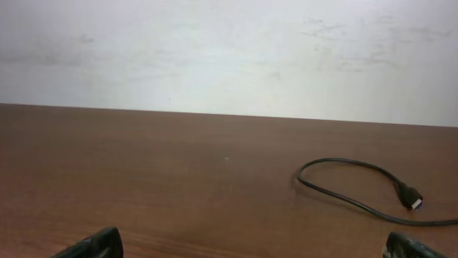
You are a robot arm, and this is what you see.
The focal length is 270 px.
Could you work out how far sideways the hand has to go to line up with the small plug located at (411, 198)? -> 204 mm right
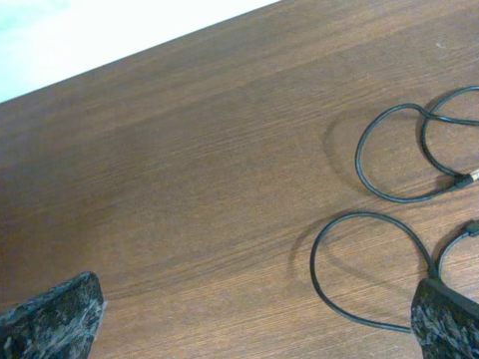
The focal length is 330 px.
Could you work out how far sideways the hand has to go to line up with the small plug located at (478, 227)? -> 250 mm right
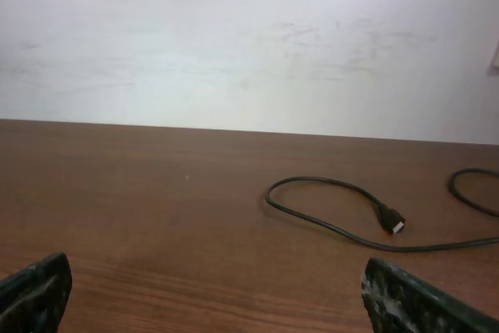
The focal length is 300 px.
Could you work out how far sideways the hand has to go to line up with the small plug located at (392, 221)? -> 205 mm right
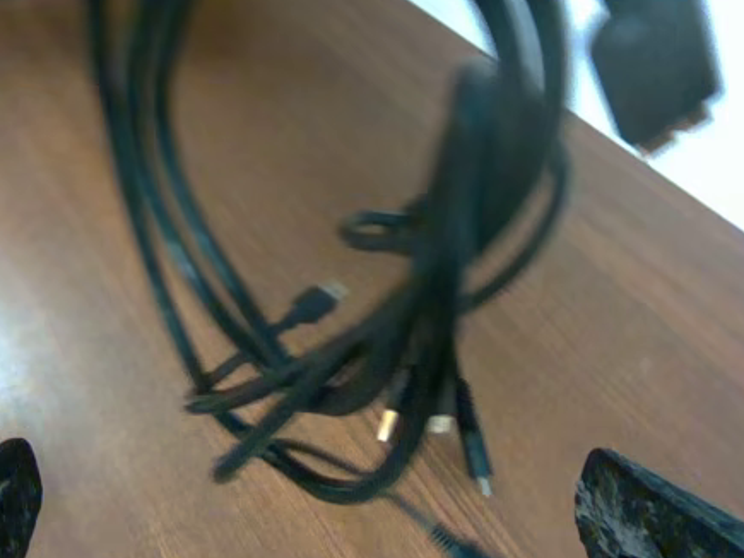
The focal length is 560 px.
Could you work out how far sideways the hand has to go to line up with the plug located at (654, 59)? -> 52 mm right
